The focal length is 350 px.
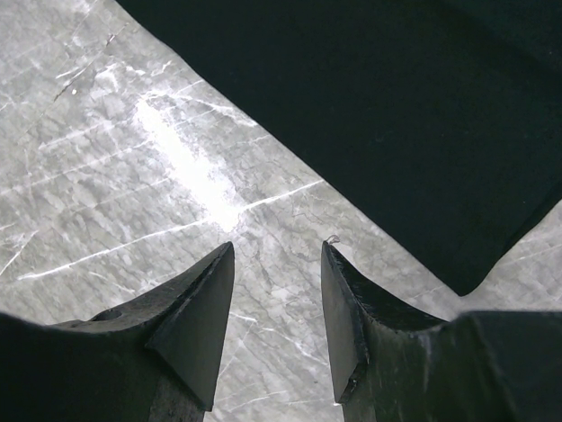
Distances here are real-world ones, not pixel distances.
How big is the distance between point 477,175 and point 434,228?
4.4 centimetres

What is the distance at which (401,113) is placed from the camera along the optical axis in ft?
0.779

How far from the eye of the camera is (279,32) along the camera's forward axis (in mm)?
258

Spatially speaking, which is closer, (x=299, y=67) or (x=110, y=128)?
(x=299, y=67)

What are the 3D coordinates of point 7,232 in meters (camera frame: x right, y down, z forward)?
(-0.249, 0.020, 0.324)

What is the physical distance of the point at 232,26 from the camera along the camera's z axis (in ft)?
0.876

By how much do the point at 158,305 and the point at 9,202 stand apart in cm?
32.4

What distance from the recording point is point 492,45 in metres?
0.222

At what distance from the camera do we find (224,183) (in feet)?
0.892

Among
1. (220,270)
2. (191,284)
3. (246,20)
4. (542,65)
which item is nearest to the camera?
(191,284)

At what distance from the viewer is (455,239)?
9.08 inches

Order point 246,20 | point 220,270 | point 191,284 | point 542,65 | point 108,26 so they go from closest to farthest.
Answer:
point 191,284, point 220,270, point 542,65, point 246,20, point 108,26

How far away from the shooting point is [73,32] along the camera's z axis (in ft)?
0.996

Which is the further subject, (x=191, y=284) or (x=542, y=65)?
(x=542, y=65)

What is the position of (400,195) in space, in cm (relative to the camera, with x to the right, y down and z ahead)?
(8.1, -1.0, 23.8)

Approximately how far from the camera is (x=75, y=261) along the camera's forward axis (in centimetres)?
30.6

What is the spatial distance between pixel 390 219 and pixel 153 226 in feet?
0.605

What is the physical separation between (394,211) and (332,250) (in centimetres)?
12.1

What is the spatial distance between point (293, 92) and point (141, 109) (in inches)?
5.00

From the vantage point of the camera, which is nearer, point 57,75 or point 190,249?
point 190,249

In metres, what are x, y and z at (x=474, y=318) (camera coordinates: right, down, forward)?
(0.019, 0.010, 0.033)

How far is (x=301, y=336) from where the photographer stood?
0.259 meters
